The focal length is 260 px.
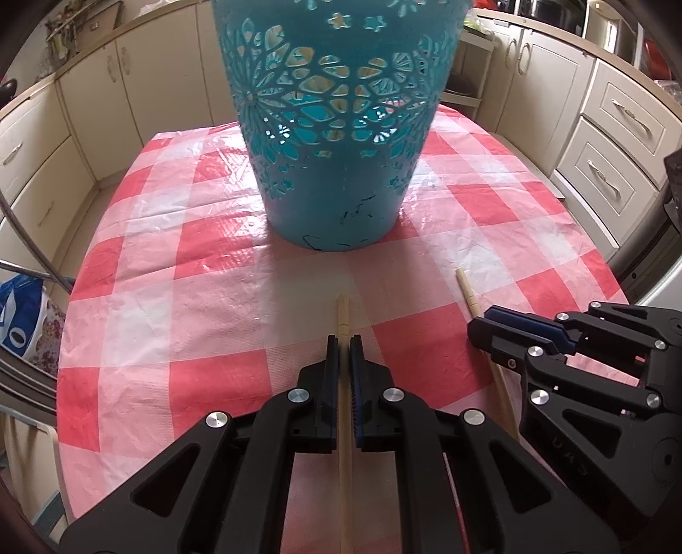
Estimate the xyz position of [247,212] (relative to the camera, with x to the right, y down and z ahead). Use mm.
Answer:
(-69, -49, 185)

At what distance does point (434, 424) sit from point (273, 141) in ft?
0.420

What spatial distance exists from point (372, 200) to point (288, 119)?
0.204 feet

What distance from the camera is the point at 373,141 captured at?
10.3cm

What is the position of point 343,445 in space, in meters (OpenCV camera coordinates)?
(0.002, 0.076, 0.102)

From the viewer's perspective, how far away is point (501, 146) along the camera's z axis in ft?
0.930

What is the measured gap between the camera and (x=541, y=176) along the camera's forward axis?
1.983 feet

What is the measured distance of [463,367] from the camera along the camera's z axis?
12.6 centimetres

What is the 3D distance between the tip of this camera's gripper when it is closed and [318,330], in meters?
0.014

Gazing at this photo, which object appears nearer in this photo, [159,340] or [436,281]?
[159,340]

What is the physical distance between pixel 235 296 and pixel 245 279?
0.042ft

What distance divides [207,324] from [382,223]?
12.1 cm

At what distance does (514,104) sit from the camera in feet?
2.123

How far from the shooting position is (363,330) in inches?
5.38

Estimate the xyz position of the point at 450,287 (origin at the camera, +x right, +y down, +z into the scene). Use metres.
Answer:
(0.070, 0.007, 0.156)

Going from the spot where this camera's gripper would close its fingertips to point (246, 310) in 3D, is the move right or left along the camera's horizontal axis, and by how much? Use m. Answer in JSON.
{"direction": "left", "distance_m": 0.052}

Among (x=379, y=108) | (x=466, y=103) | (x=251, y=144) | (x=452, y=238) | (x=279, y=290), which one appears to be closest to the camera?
(x=379, y=108)

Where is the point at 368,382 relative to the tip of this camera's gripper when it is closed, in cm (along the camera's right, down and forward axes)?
(1.1, 0.4, -4.1)

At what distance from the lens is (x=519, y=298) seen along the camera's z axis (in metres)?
0.151

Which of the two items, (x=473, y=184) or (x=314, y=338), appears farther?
(x=473, y=184)

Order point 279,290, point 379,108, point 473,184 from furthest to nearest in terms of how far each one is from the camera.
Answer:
point 473,184 > point 279,290 > point 379,108

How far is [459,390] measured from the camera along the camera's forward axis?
11.8 centimetres

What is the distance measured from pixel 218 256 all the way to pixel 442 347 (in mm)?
148

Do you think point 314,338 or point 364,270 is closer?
point 314,338

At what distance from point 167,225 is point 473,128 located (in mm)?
401

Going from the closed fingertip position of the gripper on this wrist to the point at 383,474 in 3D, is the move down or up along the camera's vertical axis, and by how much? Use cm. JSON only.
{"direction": "down", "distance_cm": 5.5}

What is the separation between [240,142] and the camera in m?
0.249
